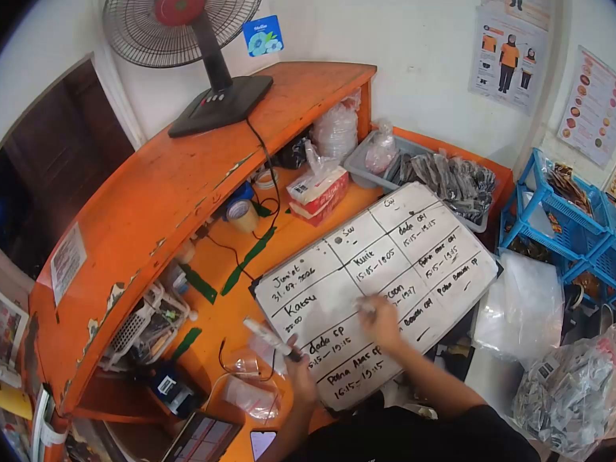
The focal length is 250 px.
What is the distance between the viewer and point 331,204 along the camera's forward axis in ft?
2.640

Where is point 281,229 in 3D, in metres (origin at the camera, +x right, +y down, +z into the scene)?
(-0.087, -0.005, 0.812)

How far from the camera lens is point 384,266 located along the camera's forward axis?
0.590 m

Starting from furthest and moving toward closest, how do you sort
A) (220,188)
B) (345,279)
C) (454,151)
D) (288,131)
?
(454,151)
(345,279)
(288,131)
(220,188)

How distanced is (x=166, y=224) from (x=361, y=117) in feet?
2.479

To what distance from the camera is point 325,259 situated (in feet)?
2.050

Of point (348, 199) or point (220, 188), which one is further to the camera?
point (348, 199)

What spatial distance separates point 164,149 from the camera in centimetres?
52.5

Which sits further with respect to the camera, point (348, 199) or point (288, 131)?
point (348, 199)

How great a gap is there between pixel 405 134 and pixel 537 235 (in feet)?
1.963

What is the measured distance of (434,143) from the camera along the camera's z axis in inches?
30.61

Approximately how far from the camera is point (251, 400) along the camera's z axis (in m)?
0.493

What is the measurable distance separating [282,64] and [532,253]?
1166 millimetres

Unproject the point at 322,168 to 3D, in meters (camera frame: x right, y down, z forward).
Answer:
(0.043, -0.192, 0.735)

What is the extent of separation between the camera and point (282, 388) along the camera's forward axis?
0.516 m

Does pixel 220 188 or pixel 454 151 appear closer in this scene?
pixel 220 188

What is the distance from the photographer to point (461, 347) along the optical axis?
2.839 ft

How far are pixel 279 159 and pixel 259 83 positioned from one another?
414mm

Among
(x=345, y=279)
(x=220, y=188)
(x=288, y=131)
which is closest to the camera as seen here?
(x=220, y=188)

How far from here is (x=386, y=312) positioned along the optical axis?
0.420m

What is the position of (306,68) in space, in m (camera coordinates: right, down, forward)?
(-0.015, -0.584, 0.734)

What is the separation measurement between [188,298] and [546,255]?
127.4cm

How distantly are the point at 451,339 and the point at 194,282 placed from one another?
1.092 metres
